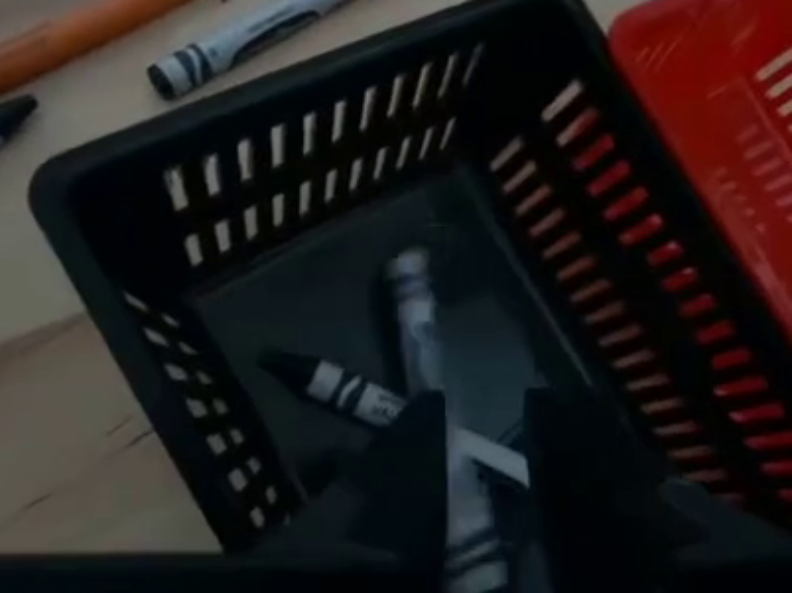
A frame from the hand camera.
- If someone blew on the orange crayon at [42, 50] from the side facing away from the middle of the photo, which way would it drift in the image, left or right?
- Right.
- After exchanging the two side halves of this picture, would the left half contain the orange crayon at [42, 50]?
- No.
